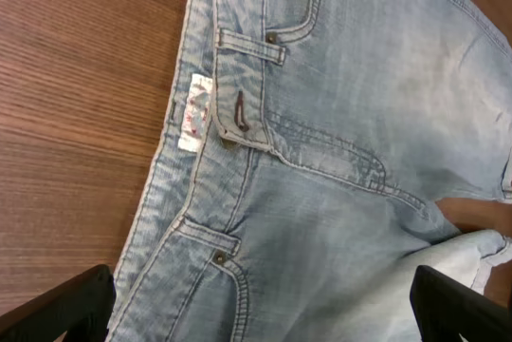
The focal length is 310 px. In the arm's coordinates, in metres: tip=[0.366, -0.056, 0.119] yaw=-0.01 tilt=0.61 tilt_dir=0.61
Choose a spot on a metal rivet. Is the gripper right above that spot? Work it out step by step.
Metal rivet: pixel (219, 257)
Going straight down, the gripper lands at: (166, 200)
Gap right in the image: about 0.038 m
Gap up in the image: about -0.049 m
Image right, in the arm's axes = (cos(yaw), sin(yaw)) = (cos(-0.01), sin(-0.01)) = (1.000, -0.010)
Image up, in the arm's axes = (-sin(yaw), cos(yaw)) = (0.010, 1.000)
Move = gap right * image right + gap up * image up = 0.038 * (1.000, -0.010) + (-0.049) * (0.010, 1.000) = (0.038, -0.049) m
Goal = tip + move = (0.366, -0.056) + (0.038, -0.049) = (0.404, -0.105) m
Length of the move = sqrt(0.038^2 + (-0.049)^2) = 0.062 m
Lined up (within 0.02 m)? 0.062 >= 0.02, so no
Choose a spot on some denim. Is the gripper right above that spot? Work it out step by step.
Denim: pixel (374, 91)
Going straight down, the gripper lands at: (166, 200)
Gap right in the image: about 0.199 m
Gap up in the image: about 0.089 m
Image right, in the arm's axes = (cos(yaw), sin(yaw)) = (cos(-0.01), sin(-0.01)) = (1.000, -0.010)
Image up, in the arm's axes = (-sin(yaw), cos(yaw)) = (0.010, 1.000)
Move = gap right * image right + gap up * image up = 0.199 * (1.000, -0.010) + 0.089 * (0.010, 1.000) = (0.200, 0.087) m
Goal = tip + move = (0.366, -0.056) + (0.200, 0.087) = (0.566, 0.031) m
Length of the move = sqrt(0.200^2 + 0.087^2) = 0.218 m
Lined up (within 0.02 m)? 0.218 >= 0.02, so no
